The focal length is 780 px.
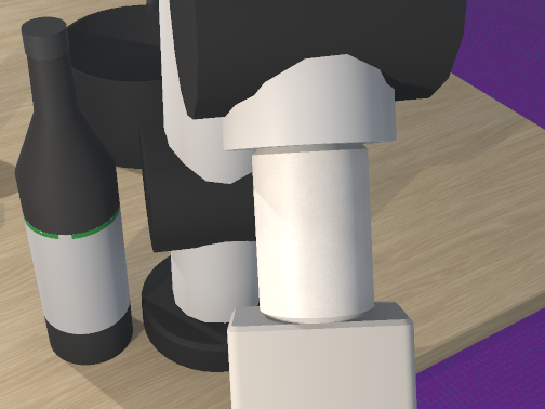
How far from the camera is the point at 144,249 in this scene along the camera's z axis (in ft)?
2.61

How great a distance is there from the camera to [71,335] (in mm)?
649

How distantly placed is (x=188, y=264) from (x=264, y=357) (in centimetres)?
29.6

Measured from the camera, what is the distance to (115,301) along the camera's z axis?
2.117 ft

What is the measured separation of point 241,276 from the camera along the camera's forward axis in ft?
2.12

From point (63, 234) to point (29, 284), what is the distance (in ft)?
0.64

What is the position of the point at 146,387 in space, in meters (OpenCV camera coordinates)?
(-0.107, 0.157, 0.656)

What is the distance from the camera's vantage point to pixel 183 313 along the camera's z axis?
2.227 ft

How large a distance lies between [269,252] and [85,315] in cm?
32.6

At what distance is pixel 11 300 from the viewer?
0.73 m

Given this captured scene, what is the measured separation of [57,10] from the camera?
4.056 feet

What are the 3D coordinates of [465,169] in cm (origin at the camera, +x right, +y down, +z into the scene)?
(22.7, -4.1, 93.0)

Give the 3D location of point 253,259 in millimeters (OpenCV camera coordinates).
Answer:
(-16, 46, 647)

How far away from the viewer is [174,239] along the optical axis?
590mm

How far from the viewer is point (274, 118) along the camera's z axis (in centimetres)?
33.3
